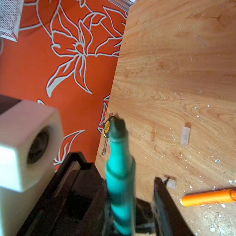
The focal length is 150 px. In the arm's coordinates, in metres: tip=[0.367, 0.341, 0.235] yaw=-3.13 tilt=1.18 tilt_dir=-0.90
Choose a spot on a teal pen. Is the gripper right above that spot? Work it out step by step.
Teal pen: pixel (120, 179)
Where the gripper would land: (131, 185)
Gap right in the image ~ 0.021 m, after correcting for the viewing angle (in raw pixels, the point is left of the landing spot)
Gap up in the image ~ 0.007 m
Image right, in the arm's axes = (cos(yaw), sin(yaw)) = (cos(-3.13), sin(-3.13)) = (-1.000, -0.012)
Image up, in the arm's axes = (-sin(yaw), cos(yaw)) = (0.012, -1.000)
Move = gap right * image right + gap up * image up = 0.021 * (-1.000, -0.012) + 0.007 * (0.012, -1.000) = (-0.021, -0.007) m
Goal = tip + move = (0.367, 0.341) + (-0.021, -0.007) = (0.346, 0.334) m
Length of the move = sqrt((-0.021)**2 + (-0.007)**2) = 0.022 m
Lined up (within 0.02 m)? 0.022 >= 0.02, so no
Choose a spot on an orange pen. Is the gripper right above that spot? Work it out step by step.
Orange pen: pixel (216, 197)
Where the gripper would land: (131, 185)
Gap right in the image ~ -0.059 m, after correcting for the viewing angle (in raw pixels, the point is right of the landing spot)
Gap up in the image ~ -0.039 m
Image right, in the arm's axes = (cos(yaw), sin(yaw)) = (cos(-3.13), sin(-3.13)) = (-1.000, -0.012)
Image up, in the arm's axes = (-sin(yaw), cos(yaw)) = (0.012, -1.000)
Move = gap right * image right + gap up * image up = -0.059 * (-1.000, -0.012) + (-0.039) * (0.012, -1.000) = (0.059, 0.040) m
Goal = tip + move = (0.367, 0.341) + (0.059, 0.040) = (0.426, 0.381) m
Length of the move = sqrt(0.059**2 + 0.040**2) = 0.071 m
Lined up (within 0.02 m)? 0.071 >= 0.02, so no
